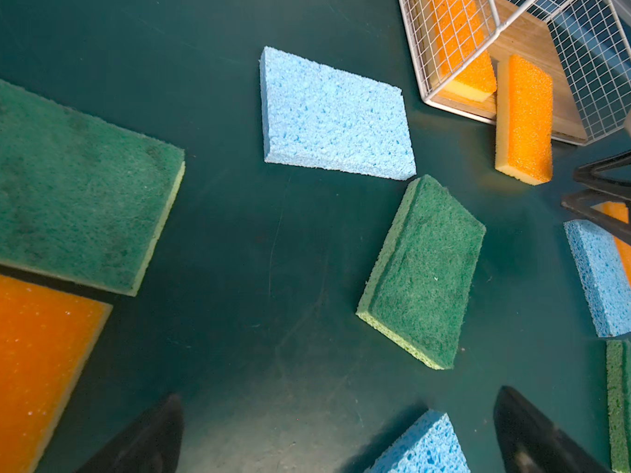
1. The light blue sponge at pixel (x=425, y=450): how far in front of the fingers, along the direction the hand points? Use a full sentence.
Counting only the direction the gripper points, the light blue sponge at pixel (x=425, y=450) is ahead of the jaw tips by 4.0 centimetres.
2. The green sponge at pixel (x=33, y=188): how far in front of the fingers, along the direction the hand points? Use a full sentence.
Counting only the direction the gripper points, the green sponge at pixel (x=33, y=188) is ahead of the jaw tips by 5.7 centimetres.
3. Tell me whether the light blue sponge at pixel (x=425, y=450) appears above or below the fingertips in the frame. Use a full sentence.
The light blue sponge at pixel (x=425, y=450) appears below the fingertips in the frame.
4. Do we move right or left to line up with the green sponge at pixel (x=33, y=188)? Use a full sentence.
The side of the gripper that the green sponge at pixel (x=33, y=188) is on is the left.
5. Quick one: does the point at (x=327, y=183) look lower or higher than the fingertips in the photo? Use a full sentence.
The point at (x=327, y=183) is higher in the photo.
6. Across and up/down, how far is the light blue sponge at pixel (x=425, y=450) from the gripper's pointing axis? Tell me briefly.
It's 5.0 centimetres to the right and 11.0 centimetres down.
